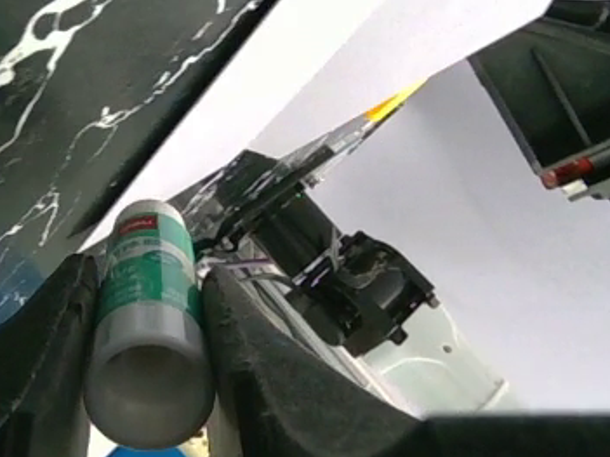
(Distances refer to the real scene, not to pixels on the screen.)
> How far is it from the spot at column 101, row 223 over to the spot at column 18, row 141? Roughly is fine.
4 inches
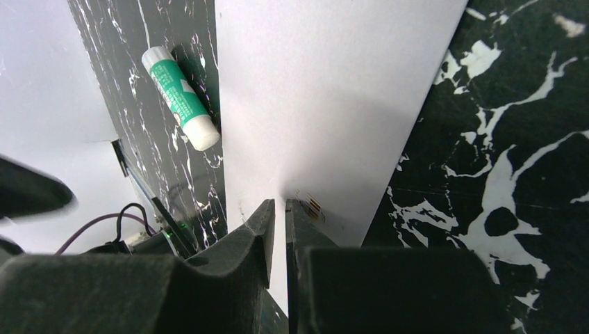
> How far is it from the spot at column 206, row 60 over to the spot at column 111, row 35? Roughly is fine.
9 inches
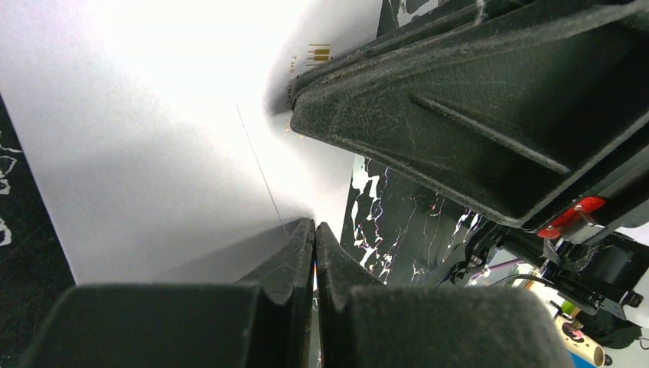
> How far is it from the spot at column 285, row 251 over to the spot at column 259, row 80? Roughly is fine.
2 inches
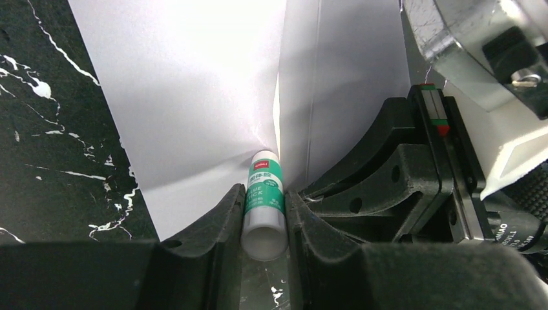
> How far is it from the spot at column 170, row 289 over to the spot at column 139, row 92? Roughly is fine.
4 inches
